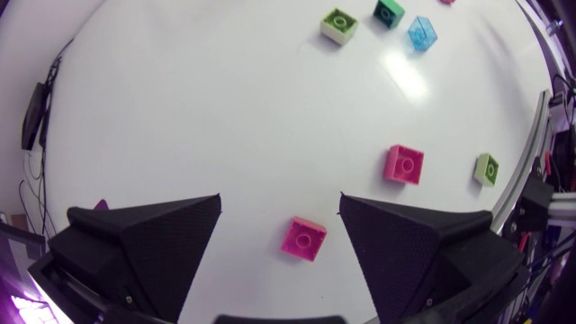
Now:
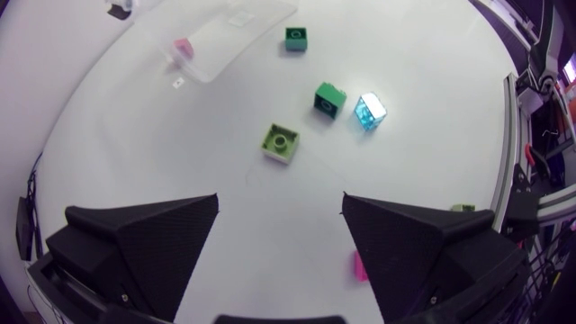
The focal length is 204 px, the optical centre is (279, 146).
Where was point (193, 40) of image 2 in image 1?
out of view
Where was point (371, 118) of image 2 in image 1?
[422, 40]
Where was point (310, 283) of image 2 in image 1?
[334, 170]
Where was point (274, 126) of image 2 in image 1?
[336, 10]
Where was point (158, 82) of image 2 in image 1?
out of view
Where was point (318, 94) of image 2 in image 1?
[380, 1]
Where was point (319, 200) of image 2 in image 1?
[364, 86]
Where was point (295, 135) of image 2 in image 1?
[355, 22]
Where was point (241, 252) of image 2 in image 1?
[271, 116]
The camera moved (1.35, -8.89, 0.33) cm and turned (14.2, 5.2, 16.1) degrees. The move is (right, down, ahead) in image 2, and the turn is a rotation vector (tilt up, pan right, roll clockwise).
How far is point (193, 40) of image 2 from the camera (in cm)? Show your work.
In image 1: out of view, so can't triangulate
Depth ≈ 31.3 cm
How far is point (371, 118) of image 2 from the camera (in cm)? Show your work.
In image 1: (422, 40)
Lens distortion: too large to triangulate
Depth ≈ 20.8 cm
